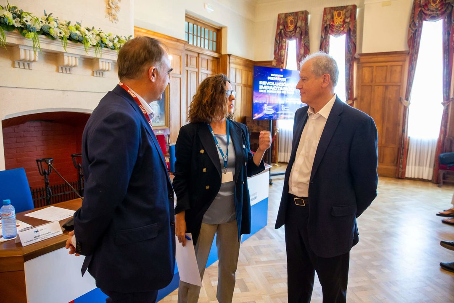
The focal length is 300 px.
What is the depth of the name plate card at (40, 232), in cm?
154.9
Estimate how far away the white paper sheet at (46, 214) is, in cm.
193.9
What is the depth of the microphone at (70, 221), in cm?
155.3
